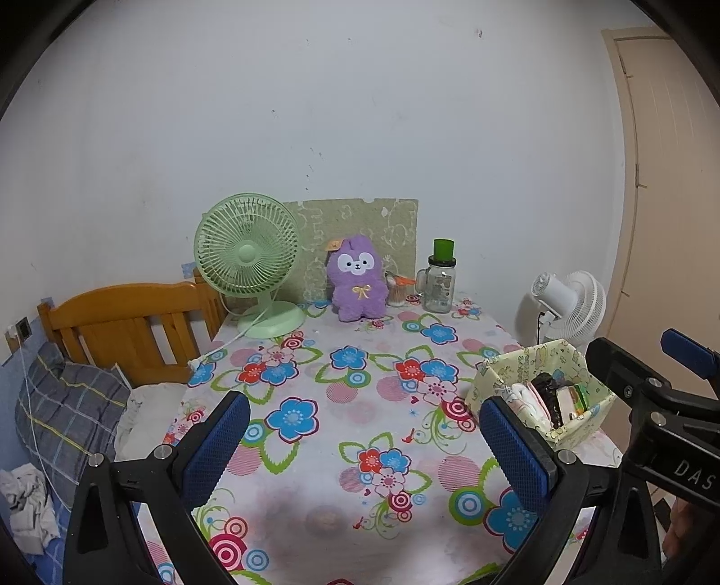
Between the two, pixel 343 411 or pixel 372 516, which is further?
pixel 343 411

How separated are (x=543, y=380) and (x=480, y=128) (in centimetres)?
72.2

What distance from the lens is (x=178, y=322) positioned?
27.88 inches

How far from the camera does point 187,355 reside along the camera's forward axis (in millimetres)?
760

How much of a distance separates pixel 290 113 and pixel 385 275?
532 mm

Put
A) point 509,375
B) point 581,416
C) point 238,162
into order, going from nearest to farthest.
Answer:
point 581,416 → point 509,375 → point 238,162

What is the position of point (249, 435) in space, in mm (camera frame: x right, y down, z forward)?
(-169, 180, 361)

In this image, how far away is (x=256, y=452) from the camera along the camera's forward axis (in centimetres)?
33.5

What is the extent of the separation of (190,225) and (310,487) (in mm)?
705

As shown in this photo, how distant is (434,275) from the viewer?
68.2 cm

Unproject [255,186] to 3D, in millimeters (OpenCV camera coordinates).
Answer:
(-280, -333, 629)

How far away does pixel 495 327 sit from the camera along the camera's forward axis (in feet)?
2.110

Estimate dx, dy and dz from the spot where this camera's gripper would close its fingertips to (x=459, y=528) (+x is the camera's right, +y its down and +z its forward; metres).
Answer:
(0.110, 0.208, 0.100)

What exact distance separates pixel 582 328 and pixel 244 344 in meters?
0.954

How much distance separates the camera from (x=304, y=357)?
21.63 inches

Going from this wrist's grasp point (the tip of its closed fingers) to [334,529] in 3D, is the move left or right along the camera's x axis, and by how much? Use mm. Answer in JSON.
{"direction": "left", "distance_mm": 32}

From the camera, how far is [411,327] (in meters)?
0.648

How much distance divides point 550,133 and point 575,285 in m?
0.553

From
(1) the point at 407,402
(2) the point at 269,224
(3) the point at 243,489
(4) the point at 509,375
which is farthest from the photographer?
(2) the point at 269,224

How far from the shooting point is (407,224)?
0.746 metres

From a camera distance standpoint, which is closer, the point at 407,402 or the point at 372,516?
the point at 372,516

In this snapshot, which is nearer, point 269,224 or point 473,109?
point 269,224

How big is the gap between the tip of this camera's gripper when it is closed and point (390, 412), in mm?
306

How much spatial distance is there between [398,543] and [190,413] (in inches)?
14.79

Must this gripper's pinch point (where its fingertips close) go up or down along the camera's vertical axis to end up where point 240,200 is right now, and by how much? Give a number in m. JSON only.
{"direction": "up", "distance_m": 0.247}

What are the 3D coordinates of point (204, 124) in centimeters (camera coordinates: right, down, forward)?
(-42.0, -50.3, 51.5)

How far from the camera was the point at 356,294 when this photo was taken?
0.663 metres
